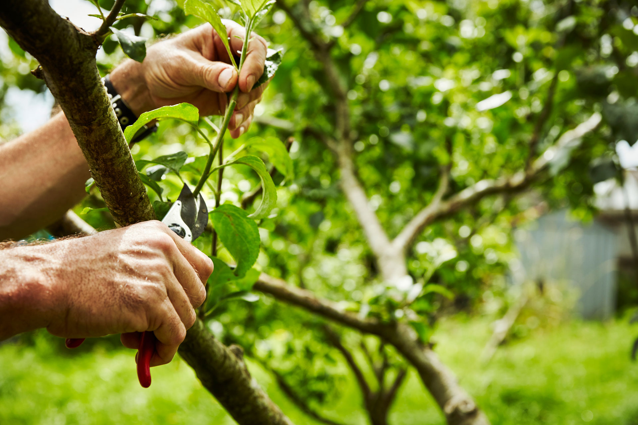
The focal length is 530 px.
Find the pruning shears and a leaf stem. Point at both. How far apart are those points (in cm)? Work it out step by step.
Pruning shears: pixel (187, 229), depth ≈ 48.4 cm
Leaf stem: pixel (217, 140), depth ≈ 47.6 cm
Offset in the image plane ≈ 8.6 cm
Depth offset = 48.4 − 47.6 = 0.8 cm
Distance = √(offset in the image plane² + depth offset²) = √(8.6² + 0.8²) = 8.6 cm
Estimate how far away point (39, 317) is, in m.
0.390
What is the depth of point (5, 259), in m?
0.406
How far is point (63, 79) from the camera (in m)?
0.369
